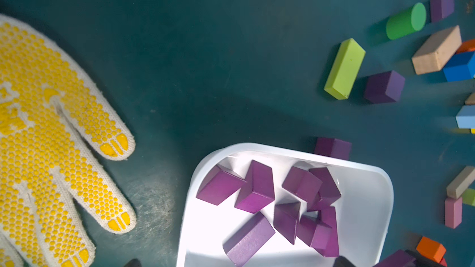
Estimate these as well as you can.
(1) How deep is the yellow-dotted glove at column 27, row 135 relative to the fingertips, in the gripper's pointing direction?
Solution: 7.6 centimetres.
(2) Tell me the sideways offset of the yellow-dotted glove at column 27, row 135 relative to the end effector.
Solution: Left: 16.2 centimetres.
(3) How far should the fingers shift up or down, in the wrist frame, to be in line with the yellow-dotted glove at column 27, row 135?
Solution: Up: 3.4 centimetres.
